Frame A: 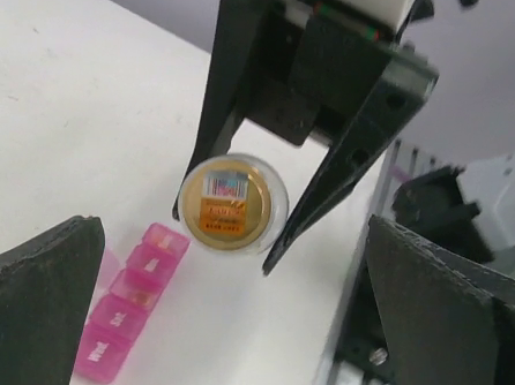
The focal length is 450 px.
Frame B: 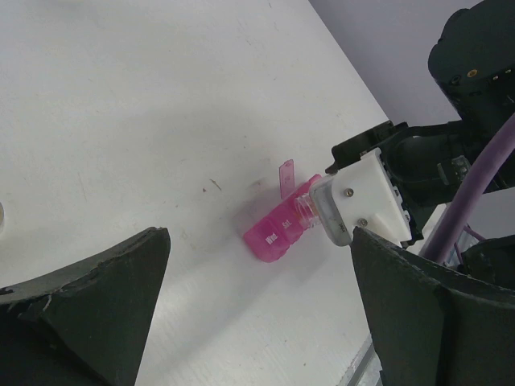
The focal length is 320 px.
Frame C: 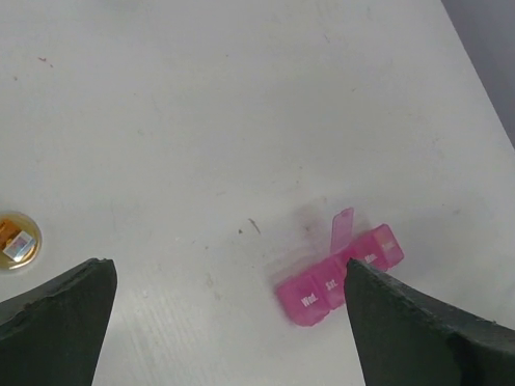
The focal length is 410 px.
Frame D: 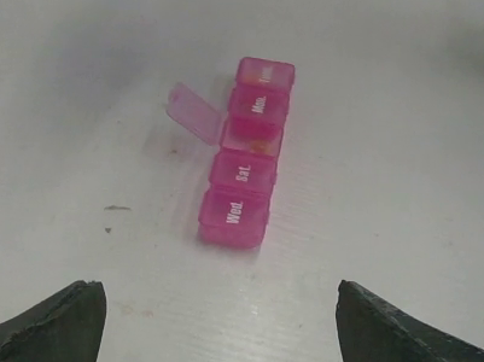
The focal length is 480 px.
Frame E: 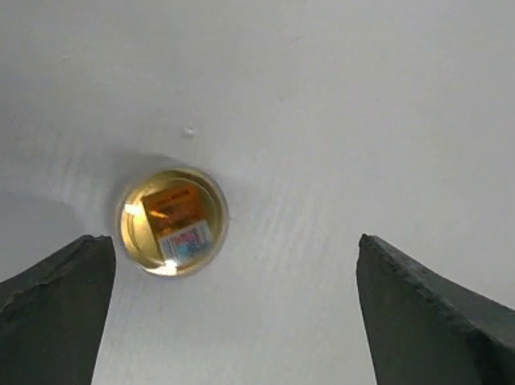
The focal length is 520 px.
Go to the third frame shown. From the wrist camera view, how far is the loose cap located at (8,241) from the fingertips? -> about 174 mm
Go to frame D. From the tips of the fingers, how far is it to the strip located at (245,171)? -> about 151 mm
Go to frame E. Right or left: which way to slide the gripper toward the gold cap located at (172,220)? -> left
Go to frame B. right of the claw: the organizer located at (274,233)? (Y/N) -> Y
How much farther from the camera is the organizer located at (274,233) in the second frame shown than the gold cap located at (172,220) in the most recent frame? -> 133 mm
